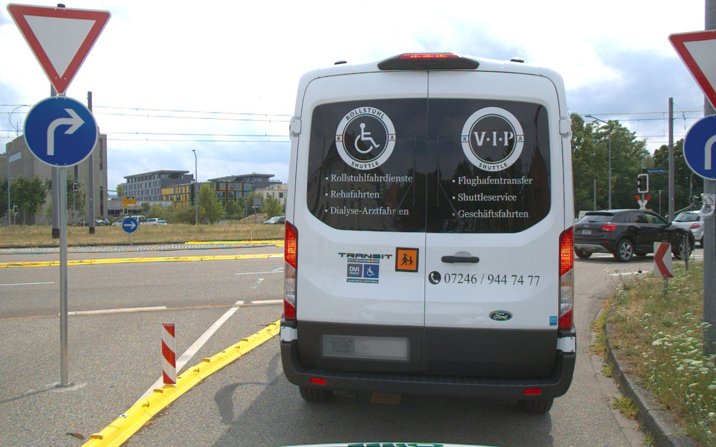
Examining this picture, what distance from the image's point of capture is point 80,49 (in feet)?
17.3

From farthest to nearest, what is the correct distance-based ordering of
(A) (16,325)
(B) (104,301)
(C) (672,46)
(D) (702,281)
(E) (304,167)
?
(D) (702,281) → (B) (104,301) → (A) (16,325) → (C) (672,46) → (E) (304,167)

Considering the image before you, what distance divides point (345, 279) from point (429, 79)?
1.36m

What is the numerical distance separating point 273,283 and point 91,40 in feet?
25.8

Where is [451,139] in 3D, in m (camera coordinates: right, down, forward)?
(0.57, -0.50, 3.92)

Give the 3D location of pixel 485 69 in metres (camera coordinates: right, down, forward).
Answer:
(0.78, -0.92, 3.88)

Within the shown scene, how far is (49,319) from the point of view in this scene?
8828mm

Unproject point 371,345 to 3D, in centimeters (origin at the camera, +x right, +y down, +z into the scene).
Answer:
(5, 75, 376)

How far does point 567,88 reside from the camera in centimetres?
391

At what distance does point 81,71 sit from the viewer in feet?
17.6

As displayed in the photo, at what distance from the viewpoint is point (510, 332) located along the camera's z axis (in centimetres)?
372

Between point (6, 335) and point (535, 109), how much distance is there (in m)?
7.04

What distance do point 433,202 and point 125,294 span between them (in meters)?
8.92

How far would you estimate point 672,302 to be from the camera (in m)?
8.48

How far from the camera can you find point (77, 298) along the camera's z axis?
1063 cm

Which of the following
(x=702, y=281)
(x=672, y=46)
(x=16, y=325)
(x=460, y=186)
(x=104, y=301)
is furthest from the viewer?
(x=702, y=281)

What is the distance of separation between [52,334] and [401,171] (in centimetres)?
572

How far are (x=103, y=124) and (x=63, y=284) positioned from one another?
8453 millimetres

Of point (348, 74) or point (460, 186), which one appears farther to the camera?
point (348, 74)

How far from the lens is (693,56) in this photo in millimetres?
5701

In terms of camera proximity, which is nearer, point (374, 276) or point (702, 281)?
point (374, 276)

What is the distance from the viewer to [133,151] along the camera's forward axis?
5.44 meters

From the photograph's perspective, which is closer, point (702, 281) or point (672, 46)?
point (672, 46)
